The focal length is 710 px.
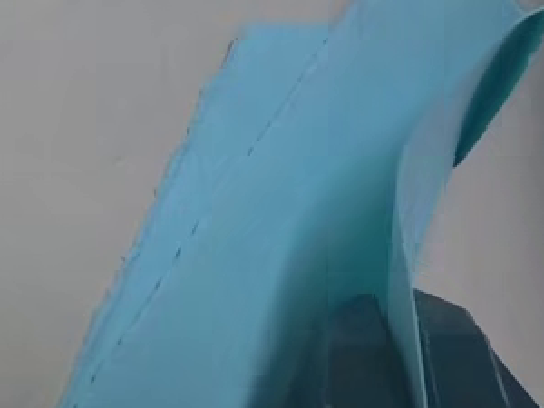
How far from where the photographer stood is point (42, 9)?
3.41 inches

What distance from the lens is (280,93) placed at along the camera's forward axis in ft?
0.344

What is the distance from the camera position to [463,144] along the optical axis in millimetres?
124

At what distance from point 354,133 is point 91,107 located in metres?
0.042

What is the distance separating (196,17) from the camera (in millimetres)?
100

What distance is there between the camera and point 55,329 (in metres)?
0.079

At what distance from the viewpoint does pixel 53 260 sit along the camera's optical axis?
0.264ft

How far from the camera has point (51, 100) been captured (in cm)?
8.5

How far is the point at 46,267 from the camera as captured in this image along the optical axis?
0.080m

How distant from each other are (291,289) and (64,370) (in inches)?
1.24

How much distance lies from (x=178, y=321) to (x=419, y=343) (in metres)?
0.031

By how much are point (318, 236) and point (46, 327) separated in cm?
3.9

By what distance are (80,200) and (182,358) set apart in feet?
0.073

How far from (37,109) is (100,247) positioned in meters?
0.017

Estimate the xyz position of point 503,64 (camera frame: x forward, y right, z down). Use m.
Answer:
(0.126, 0.042, -0.025)

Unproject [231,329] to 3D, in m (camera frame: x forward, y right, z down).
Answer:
(0.090, -0.005, 0.016)

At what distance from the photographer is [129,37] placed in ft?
0.305

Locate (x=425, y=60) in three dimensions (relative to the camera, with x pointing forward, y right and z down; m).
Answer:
(0.124, 0.027, -0.025)
